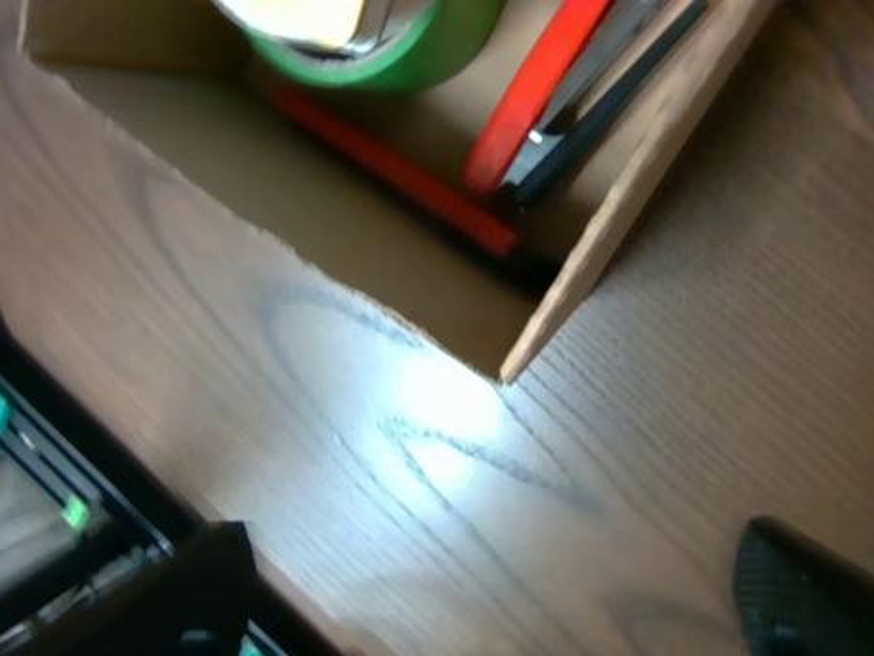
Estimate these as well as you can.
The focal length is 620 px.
You point straight at the green tape roll after moving 2.0 cm to the left and 7.5 cm up.
Measured left/right from the fingertips, the box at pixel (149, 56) sits 13.1 cm to the left.
The green tape roll has a depth from the camera of 21.2 cm.
